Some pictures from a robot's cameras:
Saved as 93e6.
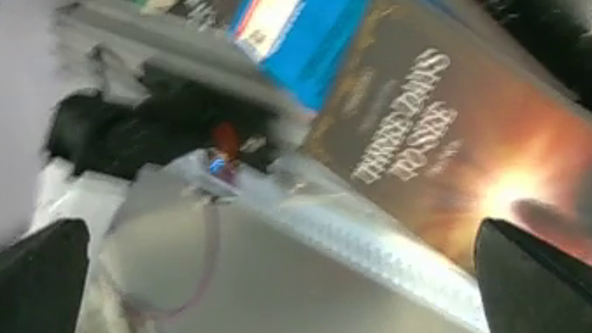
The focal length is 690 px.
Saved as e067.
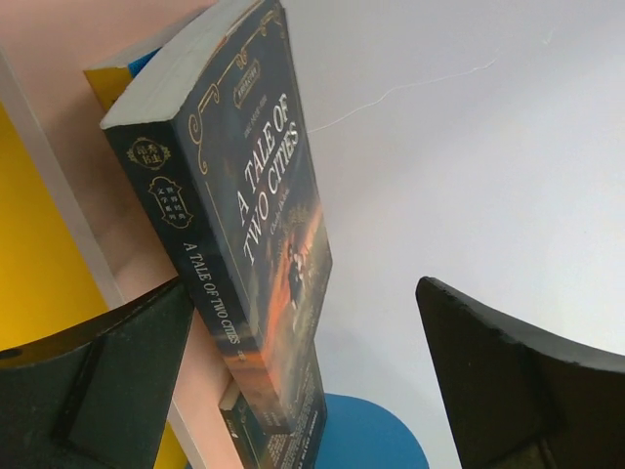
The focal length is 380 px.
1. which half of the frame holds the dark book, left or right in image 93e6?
right
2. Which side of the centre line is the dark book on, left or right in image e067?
left
